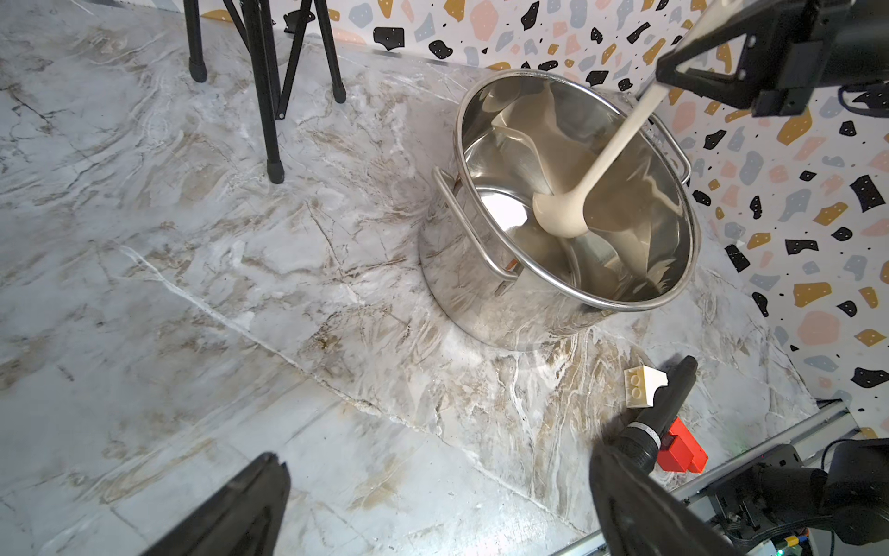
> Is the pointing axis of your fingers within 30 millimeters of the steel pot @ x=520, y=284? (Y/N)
N
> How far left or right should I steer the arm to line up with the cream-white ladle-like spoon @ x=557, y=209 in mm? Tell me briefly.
159 millimeters right, roughly.
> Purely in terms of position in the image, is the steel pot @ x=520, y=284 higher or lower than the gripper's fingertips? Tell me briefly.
In the image, the steel pot @ x=520, y=284 appears higher than the gripper's fingertips.
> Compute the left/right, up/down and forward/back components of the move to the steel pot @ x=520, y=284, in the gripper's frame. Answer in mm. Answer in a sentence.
Move the gripper 66 millimeters right, 23 millimeters down and 165 millimeters forward.
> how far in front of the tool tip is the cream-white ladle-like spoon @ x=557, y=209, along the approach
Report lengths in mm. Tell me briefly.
358 millimeters more.
